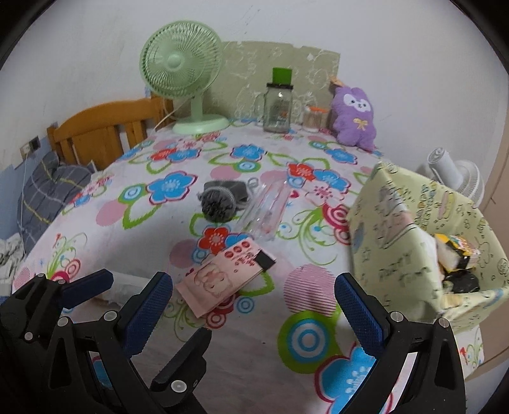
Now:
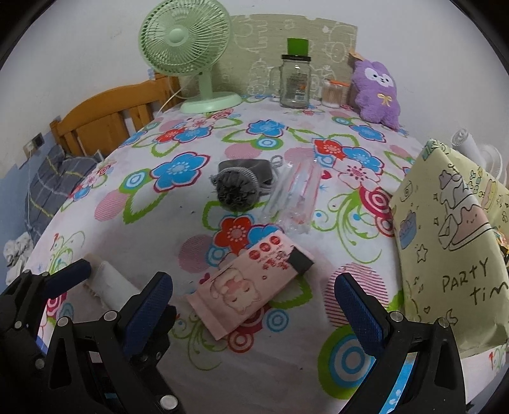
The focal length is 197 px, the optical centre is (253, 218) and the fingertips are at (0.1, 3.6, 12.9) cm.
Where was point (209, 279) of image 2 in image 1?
[193, 272]
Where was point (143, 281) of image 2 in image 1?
[141, 274]
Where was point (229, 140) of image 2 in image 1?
[214, 163]
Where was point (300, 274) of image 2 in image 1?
[264, 270]
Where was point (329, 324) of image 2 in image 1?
[287, 310]
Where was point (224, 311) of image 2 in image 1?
[203, 295]
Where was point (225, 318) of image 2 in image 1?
[204, 301]
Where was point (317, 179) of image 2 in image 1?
[285, 197]
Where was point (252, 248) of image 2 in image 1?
[227, 250]
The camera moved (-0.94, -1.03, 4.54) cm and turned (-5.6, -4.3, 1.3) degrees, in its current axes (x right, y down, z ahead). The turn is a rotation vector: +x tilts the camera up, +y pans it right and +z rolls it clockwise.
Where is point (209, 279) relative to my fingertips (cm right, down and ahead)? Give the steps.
In image 1: (193, 272)
Lens distortion: small
Corrected for the turn = (193, 272) rotated by (5.6, 4.3, -1.3) degrees = (211, 252)
Shift in y = 252 - 279 = -27 px
Pixels from centre = 252 - 218 = 34 px
Depth = (focal length * move down - pixels from centre * move ahead) / shift = (197 * (-1.03) - 34 * 4.54) / (-27) = (-202.91 - 154.36) / (-27) = -357.27 / (-27) = 13.2 cm
Right of the camera ≈ -3.1 cm
Down from the camera ≈ 4.3 cm
From the fingertips = (right, down, depth) - fingertips = (-3.1, 4.3, 13.2) - (0.1, 3.6, 12.9) = (-3.2, 0.7, 0.3) cm
Between the fingers? maybe
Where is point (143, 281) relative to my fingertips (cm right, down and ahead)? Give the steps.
In image 1: (141, 274)
Lens distortion: large, but it mostly cancels out here
Corrected for the turn = (141, 274) rotated by (5.6, 4.3, -1.3) degrees = (163, 254)
Shift in y = 254 - 281 = -27 px
Pixels from centre = 254 - 218 = 36 px
Depth = (focal length * move down - pixels from centre * move ahead) / shift = (197 * (-1.03) - 36 * 4.54) / (-27) = (-202.91 - 163.44) / (-27) = -366.35 / (-27) = 13.6 cm
Right of the camera ≈ -8.9 cm
Down from the camera ≈ 5.1 cm
From the fingertips = (right, down, depth) - fingertips = (-8.9, 5.1, 13.6) - (0.1, 3.6, 12.9) = (-9.0, 1.5, 0.7) cm
Between the fingers? no
